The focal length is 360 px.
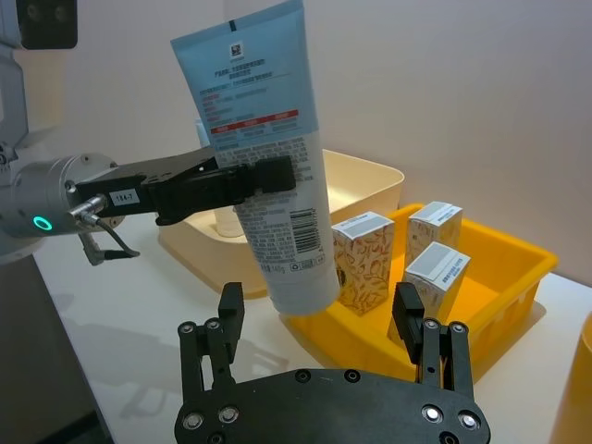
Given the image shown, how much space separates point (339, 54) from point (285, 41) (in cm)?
49.8

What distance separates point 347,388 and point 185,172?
0.465ft

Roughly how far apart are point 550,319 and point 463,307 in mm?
89

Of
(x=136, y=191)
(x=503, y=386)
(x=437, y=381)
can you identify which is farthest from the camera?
(x=503, y=386)

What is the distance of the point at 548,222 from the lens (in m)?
0.457

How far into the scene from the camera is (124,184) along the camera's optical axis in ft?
0.745

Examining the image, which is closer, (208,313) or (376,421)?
(376,421)

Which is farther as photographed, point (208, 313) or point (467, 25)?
point (467, 25)

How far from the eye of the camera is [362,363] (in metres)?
0.295

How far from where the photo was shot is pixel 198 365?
5.36 inches

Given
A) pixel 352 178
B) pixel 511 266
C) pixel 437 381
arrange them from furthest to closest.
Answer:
pixel 352 178, pixel 511 266, pixel 437 381

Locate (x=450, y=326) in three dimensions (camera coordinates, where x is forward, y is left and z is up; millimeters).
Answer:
(144, -61, -42)

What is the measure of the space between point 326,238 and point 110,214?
14.4cm

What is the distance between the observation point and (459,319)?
0.393m

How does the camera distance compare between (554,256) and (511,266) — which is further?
(511,266)

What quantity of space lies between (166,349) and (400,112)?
466 millimetres

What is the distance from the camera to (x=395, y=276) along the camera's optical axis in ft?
1.502

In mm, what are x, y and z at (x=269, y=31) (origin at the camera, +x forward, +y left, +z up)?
(171, 13, 90)

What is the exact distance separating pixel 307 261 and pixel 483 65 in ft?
1.302

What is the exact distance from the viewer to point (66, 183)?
9.40 inches

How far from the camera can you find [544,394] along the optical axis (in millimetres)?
312

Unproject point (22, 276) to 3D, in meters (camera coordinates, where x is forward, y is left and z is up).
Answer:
(0.752, 0.574, -0.113)

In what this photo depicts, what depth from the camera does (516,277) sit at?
1.322ft
